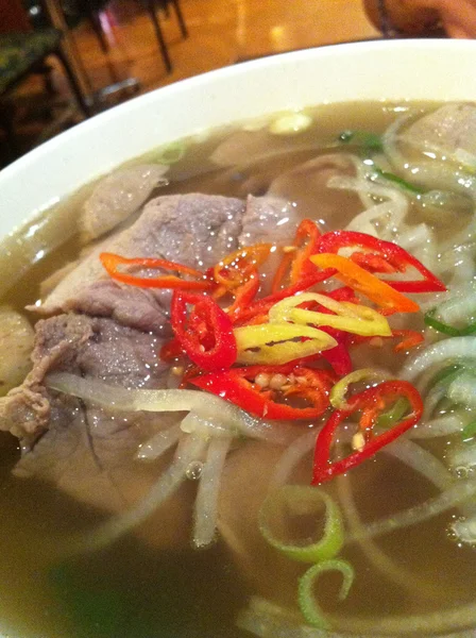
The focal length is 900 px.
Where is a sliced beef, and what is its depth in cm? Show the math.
Location: (170, 241)
Opposite edges: (40, 312), (278, 199)
Size in the image = sqrt((278 - 40)**2 + (312 - 199)**2) = 263 px
True size ~ 7.8 cm
Depth = focal length * true size / size in the image = 900 * 7.8 / 263 = 26.7 cm
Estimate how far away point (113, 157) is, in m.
0.299
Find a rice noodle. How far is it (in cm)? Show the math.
Location: (171, 404)
Opposite edges: (46, 379), (294, 432)
Size in the image = sqrt((294 - 46)**2 + (432 - 379)**2) = 254 px
True size ~ 6.1 cm
Depth = focal length * true size / size in the image = 900 * 6.1 / 254 = 21.6 cm
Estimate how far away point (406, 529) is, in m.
0.192
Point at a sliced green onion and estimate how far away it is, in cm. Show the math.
Location: (296, 508)
Opposite edges: (266, 500), (341, 546)
Size in the image = sqrt((341 - 266)**2 + (546 - 500)**2) = 88 px
True size ~ 2.0 cm
Depth = focal length * true size / size in the image = 900 * 2.0 / 88 = 20.5 cm
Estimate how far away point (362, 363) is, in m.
0.220
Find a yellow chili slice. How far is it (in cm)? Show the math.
Location: (338, 320)
Opposite edges: (272, 306), (389, 325)
Size in the image = sqrt((389 - 272)**2 + (325 - 306)**2) = 119 px
True size ~ 2.8 cm
Depth = focal length * true size / size in the image = 900 * 2.8 / 119 = 21.2 cm
